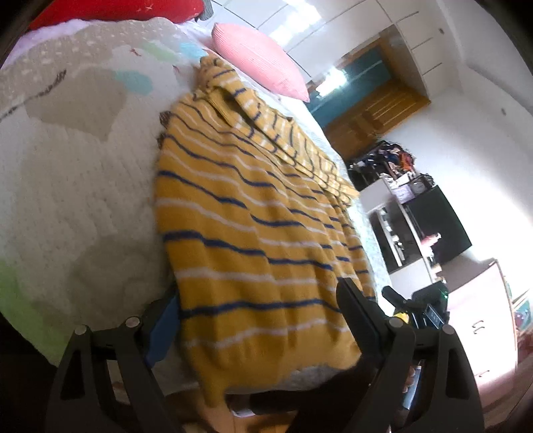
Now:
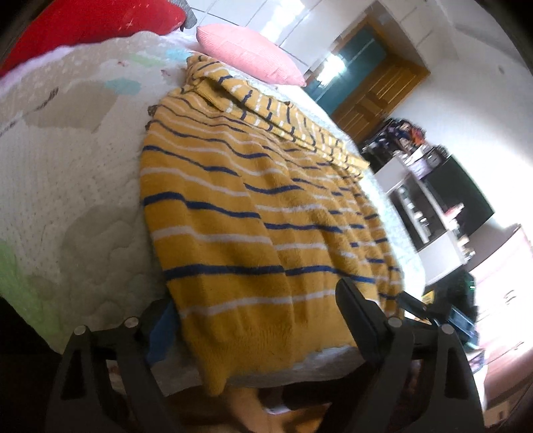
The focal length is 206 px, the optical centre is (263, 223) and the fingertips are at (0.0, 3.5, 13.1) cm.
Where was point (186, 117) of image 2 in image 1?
[198, 131]
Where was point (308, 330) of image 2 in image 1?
[296, 354]
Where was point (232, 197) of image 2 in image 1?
[242, 232]
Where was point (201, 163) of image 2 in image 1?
[214, 193]
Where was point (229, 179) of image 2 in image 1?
[238, 212]
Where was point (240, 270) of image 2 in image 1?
[247, 305]
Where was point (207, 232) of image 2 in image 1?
[222, 271]
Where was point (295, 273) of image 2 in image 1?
[290, 306]
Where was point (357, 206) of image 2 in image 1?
[344, 237]
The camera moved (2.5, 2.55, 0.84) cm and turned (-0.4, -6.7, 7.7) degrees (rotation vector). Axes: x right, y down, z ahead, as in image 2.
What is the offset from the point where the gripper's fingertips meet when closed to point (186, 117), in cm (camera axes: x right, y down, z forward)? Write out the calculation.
Match in image 1: (198, 131)
Lens distortion: too large to triangulate
Depth by eye ≈ 18.1 cm
Right of the camera ≈ -7.9 cm
Down from the camera ≈ -11.0 cm
From the fingertips = (right, down, depth) − fingertips = (-7.9, -11.0, 18.1) − (0.0, 3.5, 13.1) = (-7.9, -14.5, 5.0) cm
Is that point where the fingertips would close? no
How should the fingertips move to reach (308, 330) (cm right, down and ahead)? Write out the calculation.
Match in image 1: (296, 354)
Lens distortion: too large to triangulate
Depth by eye ≈ 12.8 cm
Right of the camera ≈ 3.2 cm
Down from the camera ≈ 7.5 cm
From the fingertips = (right, down, depth) − fingertips = (3.2, 7.5, 12.8) − (0.0, 3.5, 13.1) = (3.2, 4.0, -0.3) cm
Is that point where the fingertips would close? no
